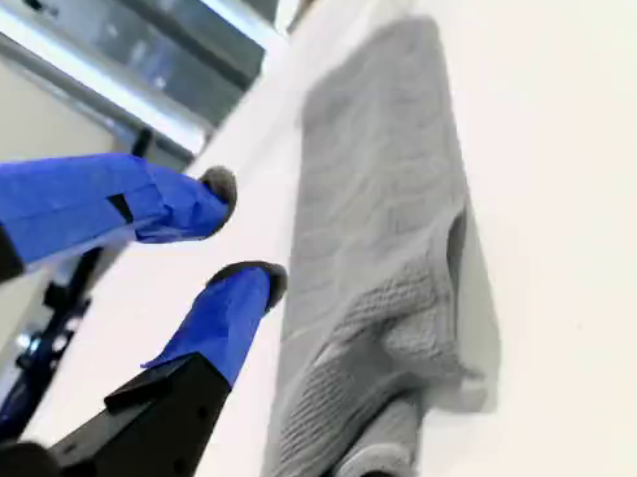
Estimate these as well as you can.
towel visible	yes
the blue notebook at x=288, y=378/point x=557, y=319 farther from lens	no blue notebook in this image
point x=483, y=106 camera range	26.2 centimeters
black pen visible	no
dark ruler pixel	not in frame
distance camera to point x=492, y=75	26.7 centimeters
